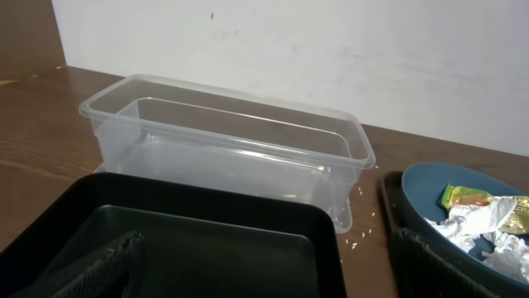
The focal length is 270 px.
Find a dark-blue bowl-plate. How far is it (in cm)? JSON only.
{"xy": [426, 177], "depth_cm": 40.0}
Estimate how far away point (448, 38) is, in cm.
50.4
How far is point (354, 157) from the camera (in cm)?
32.2
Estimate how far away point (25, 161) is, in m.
0.346
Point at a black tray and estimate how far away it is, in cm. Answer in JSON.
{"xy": [237, 245], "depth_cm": 28.4}
